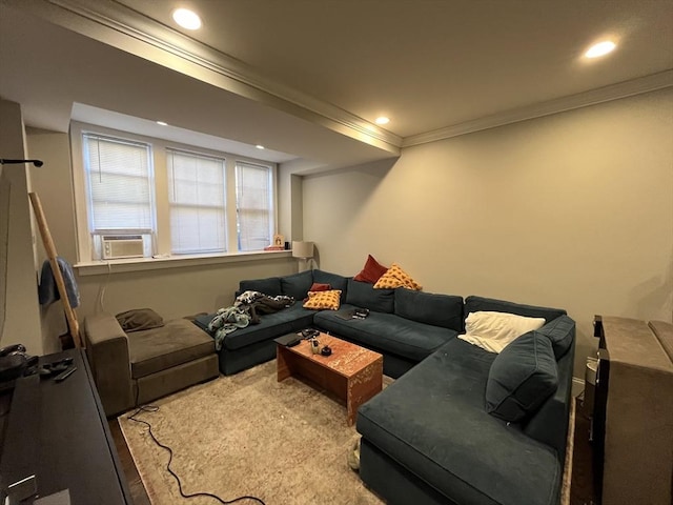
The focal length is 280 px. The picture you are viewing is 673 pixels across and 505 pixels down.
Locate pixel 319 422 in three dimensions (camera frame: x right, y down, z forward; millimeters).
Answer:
(-135, 1322, 2150)

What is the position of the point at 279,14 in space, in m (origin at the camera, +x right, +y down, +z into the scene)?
(-0.31, -1.28, 1.49)

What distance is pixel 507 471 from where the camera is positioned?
121 centimetres

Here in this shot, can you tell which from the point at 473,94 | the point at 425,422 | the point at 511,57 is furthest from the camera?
the point at 473,94

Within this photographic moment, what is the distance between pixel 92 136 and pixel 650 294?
223 inches

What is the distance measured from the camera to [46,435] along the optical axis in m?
1.08

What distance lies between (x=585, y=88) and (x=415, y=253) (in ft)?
7.08

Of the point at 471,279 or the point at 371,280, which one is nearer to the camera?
the point at 471,279

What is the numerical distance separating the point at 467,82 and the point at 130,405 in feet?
12.3

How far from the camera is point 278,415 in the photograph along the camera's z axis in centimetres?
223

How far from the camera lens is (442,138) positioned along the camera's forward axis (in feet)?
10.6

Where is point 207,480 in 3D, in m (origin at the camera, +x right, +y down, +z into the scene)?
(-0.77, 1.37, 1.66)

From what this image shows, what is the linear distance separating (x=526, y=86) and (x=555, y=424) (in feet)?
7.88

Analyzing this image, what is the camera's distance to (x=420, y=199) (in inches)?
139

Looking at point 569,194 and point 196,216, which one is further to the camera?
point 196,216

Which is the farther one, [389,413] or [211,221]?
[211,221]

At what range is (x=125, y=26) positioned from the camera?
1.48 metres

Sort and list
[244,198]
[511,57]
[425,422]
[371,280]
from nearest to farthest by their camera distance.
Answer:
[425,422] → [511,57] → [371,280] → [244,198]

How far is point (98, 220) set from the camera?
3303mm

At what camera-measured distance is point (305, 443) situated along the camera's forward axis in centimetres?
194

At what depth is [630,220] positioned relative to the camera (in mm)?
2236

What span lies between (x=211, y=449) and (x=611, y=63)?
385cm

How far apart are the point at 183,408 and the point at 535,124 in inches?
160
